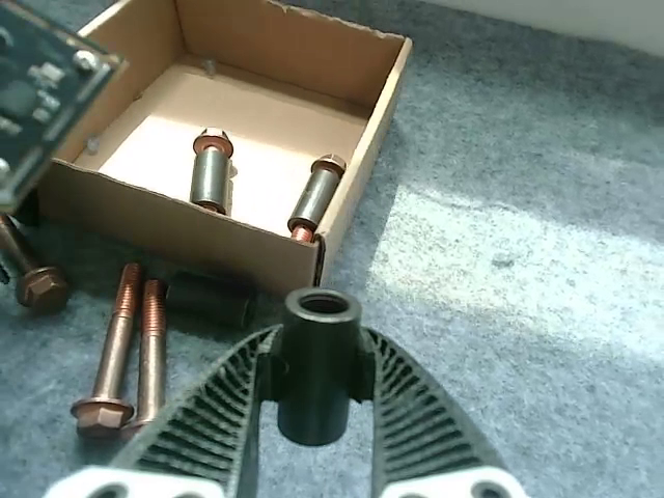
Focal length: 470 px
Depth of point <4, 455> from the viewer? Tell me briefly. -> 164 mm or so.
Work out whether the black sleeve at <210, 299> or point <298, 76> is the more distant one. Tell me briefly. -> Point <298, 76>, by depth.
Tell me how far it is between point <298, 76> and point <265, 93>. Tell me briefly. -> About 24 mm, straight-line.
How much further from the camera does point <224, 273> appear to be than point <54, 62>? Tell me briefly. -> My estimate is 100 mm.
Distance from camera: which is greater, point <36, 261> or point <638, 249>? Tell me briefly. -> It's point <638, 249>.
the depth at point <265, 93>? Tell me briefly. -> Maybe 296 mm.
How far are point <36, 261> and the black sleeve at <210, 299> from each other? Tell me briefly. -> The distance is about 81 mm.
